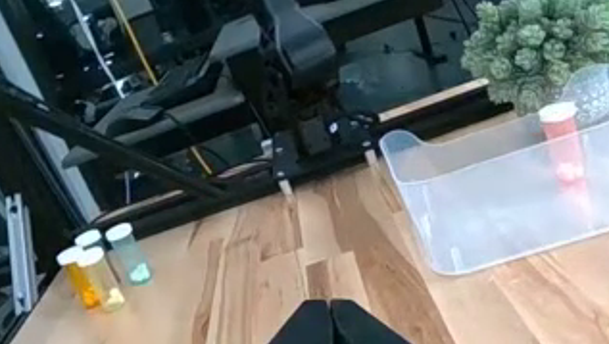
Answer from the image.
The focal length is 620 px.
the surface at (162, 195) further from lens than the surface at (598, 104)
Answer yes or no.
yes
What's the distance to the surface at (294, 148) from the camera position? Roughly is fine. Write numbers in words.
seventy-seven centimetres
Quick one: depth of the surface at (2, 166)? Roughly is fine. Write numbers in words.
seventy-two centimetres
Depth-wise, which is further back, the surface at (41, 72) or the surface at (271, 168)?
the surface at (41, 72)
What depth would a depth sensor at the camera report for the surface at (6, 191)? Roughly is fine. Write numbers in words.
seventy-three centimetres
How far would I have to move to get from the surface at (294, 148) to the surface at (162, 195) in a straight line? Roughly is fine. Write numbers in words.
twenty centimetres
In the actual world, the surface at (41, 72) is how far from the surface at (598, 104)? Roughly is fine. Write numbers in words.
three hundred fifty-two centimetres
